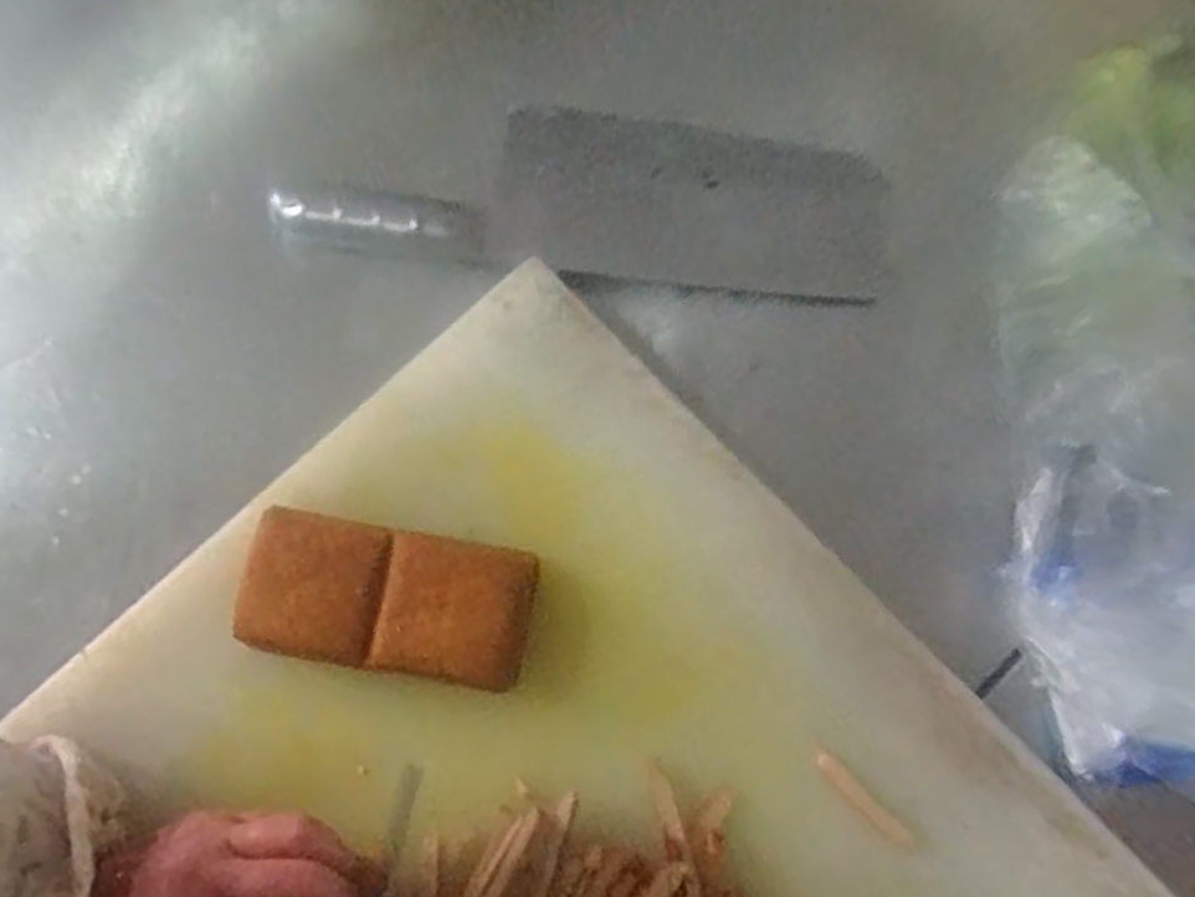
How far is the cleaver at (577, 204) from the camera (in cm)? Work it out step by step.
Edges: (271, 192), (883, 270)
Actual span ~ 32.1 cm
Span in the image = sqrt((883 - 271)**2 + (270 - 192)**2) = 617 px
Focal length ~ 900 px
Depth = focal length * actual span / span in the image = 900 * 32.1 / 617 = 46.8 cm
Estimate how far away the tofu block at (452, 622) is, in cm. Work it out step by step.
Edges: (379, 600), (530, 630)
Actual span ~ 7.0 cm
Span in the image = sqrt((530 - 379)**2 + (630 - 600)**2) = 154 px
Depth = focal length * actual span / span in the image = 900 * 7.0 / 154 = 40.9 cm
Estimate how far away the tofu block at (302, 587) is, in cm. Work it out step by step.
Edges: (326, 515), (296, 659)
Actual span ~ 6.6 cm
Span in the image = sqrt((326 - 296)**2 + (659 - 515)**2) = 147 px
Depth = focal length * actual span / span in the image = 900 * 6.6 / 147 = 40.4 cm
